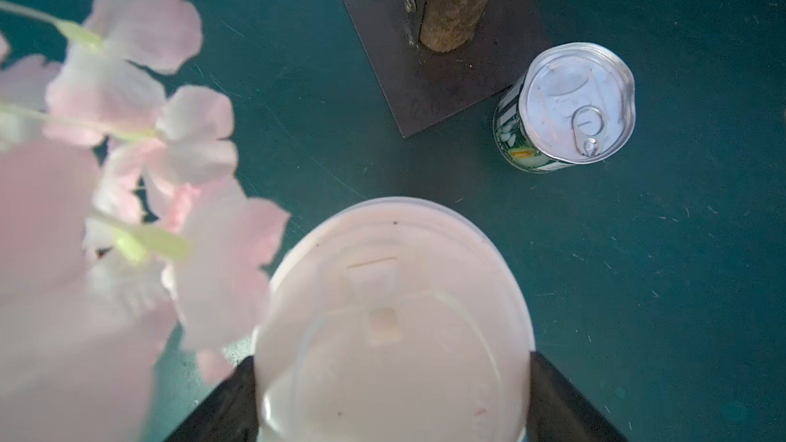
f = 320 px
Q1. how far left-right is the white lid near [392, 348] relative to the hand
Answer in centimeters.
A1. right by 0.2 cm

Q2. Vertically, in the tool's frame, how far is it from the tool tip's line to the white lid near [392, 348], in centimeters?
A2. up by 1.7 cm

